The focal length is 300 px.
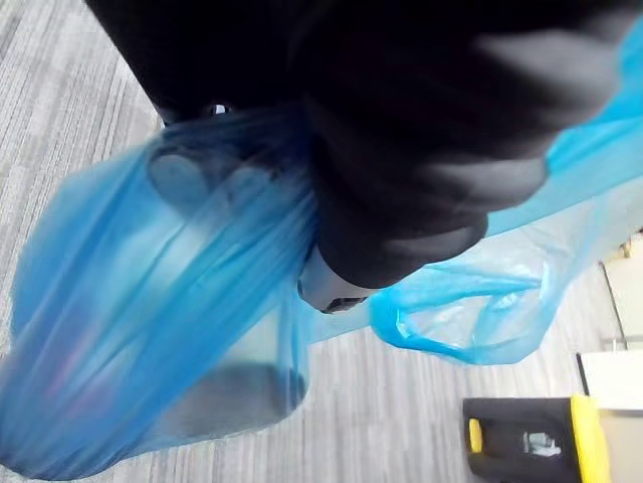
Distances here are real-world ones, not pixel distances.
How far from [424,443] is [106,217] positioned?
4.185 ft

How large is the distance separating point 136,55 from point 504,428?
5.087ft

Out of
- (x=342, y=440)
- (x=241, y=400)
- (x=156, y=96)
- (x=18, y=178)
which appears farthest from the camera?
(x=342, y=440)

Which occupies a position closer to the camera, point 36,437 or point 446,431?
point 36,437

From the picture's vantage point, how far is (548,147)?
48mm

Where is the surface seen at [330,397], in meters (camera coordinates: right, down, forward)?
(0.003, 0.423, 0.881)

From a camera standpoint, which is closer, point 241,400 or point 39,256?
point 39,256

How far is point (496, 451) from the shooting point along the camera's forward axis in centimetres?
120.5

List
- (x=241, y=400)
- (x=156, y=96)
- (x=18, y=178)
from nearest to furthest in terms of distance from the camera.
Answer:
(x=156, y=96) → (x=241, y=400) → (x=18, y=178)

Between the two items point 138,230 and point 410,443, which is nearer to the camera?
point 138,230

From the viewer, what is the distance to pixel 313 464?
81.7cm

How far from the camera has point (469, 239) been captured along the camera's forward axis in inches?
2.77

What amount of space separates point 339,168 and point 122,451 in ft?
0.38

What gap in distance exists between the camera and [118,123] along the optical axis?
66.7 centimetres

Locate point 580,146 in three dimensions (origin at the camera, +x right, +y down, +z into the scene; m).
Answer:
(0.124, -0.052, 0.149)

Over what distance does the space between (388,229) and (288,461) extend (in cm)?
90.5

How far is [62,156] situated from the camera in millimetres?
584

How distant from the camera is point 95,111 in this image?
0.64 m

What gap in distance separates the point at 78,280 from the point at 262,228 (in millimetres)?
55

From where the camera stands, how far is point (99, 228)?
0.09m

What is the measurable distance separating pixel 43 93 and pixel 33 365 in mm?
761

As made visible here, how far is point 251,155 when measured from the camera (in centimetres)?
9.0

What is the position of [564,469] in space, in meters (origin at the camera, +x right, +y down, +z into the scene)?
(0.809, 0.747, 1.033)
